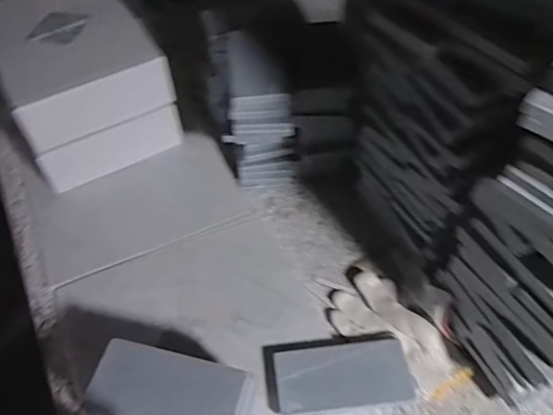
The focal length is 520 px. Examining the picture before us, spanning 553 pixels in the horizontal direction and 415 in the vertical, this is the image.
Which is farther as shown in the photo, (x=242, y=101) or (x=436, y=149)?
(x=242, y=101)

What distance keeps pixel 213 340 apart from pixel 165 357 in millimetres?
144

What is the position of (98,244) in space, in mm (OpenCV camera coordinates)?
(-292, 61, 828)

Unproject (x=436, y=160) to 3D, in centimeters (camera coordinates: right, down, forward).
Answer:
(15.7, -4.5, 51.8)

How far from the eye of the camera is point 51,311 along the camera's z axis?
0.69m

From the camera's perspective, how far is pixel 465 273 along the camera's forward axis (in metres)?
0.55

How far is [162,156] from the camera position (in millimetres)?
862

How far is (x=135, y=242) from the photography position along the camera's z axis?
0.85 m

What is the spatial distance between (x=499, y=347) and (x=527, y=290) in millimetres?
95

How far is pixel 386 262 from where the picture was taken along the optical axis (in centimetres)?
71.7

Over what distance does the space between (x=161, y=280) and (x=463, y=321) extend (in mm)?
390

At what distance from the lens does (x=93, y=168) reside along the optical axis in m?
0.82

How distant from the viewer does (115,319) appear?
0.67 metres

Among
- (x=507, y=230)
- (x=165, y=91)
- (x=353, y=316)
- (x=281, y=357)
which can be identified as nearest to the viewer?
(x=507, y=230)

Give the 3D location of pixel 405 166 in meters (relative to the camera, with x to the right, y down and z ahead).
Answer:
(0.147, -0.046, 0.604)

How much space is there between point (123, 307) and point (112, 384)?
0.20 m

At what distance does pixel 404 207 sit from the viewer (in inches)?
25.11

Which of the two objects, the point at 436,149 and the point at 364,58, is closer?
the point at 436,149

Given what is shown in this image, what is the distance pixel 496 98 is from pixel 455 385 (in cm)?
33.8

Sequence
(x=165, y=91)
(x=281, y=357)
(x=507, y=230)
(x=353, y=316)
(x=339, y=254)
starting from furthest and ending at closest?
(x=165, y=91), (x=339, y=254), (x=353, y=316), (x=281, y=357), (x=507, y=230)

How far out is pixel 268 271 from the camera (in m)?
0.72

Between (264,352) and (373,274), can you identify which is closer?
(264,352)

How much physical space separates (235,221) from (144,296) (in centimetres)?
17.5
